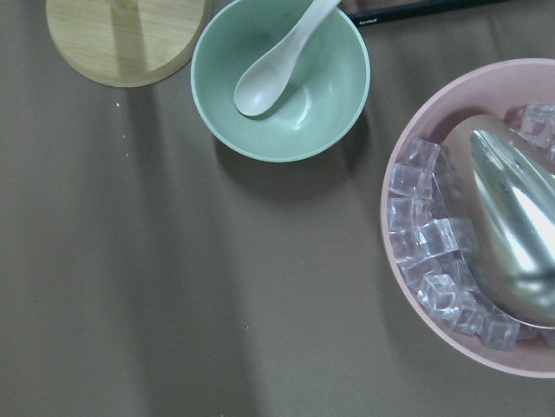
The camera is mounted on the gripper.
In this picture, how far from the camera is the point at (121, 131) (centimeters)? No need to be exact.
36 cm
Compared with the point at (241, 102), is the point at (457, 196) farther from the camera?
no
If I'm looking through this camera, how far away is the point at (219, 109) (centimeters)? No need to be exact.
33 cm
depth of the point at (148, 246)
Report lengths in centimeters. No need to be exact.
35 cm
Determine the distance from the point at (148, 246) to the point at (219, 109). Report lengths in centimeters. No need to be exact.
13 cm
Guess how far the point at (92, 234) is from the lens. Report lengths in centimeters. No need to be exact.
35 cm
